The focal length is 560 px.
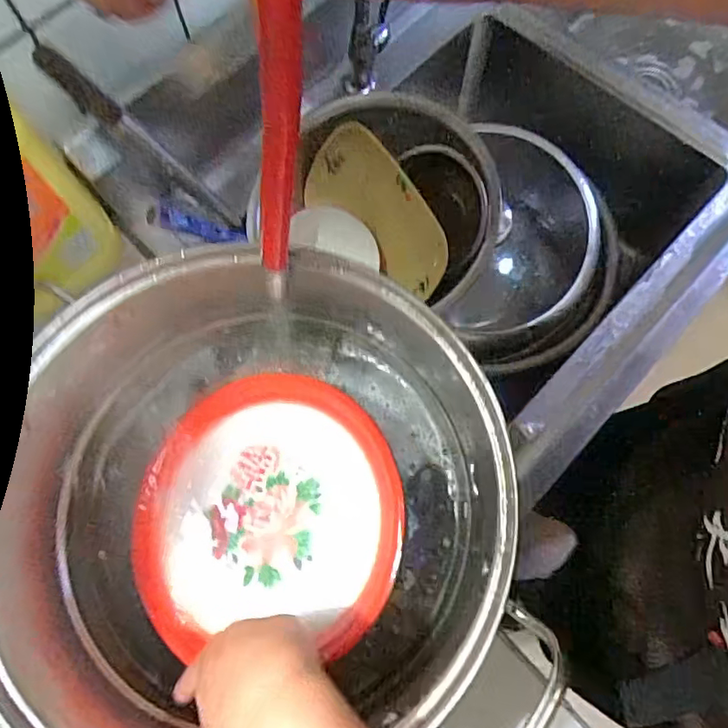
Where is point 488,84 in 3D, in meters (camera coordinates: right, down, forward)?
(0.190, -0.426, 0.853)

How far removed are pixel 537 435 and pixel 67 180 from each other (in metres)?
0.54

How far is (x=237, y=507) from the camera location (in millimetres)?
489

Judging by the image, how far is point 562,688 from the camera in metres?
0.32

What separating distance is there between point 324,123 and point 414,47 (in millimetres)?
151

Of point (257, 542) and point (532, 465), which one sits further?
point (532, 465)

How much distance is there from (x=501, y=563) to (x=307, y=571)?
0.555ft

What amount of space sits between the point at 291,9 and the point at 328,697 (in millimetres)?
320

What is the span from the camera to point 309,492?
473 mm

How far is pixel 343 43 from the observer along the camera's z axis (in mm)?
671

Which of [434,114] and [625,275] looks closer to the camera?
[434,114]

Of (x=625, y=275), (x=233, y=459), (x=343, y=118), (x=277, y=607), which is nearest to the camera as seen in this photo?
(x=277, y=607)

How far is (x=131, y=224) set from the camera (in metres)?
0.63

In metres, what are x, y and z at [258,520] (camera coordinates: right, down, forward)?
(-0.090, 0.133, 0.479)

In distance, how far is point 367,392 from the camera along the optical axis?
517 mm

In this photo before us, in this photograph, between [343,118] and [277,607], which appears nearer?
[277,607]

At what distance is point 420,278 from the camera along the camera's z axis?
2.117 feet

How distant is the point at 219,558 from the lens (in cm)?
48.0

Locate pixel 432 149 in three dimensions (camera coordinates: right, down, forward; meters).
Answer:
(0.076, -0.237, 0.619)

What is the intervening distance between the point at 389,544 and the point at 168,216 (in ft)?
1.29

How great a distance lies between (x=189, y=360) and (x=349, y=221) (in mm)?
269

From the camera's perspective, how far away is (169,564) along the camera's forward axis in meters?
0.48

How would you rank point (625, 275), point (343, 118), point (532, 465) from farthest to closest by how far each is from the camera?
point (625, 275) → point (343, 118) → point (532, 465)
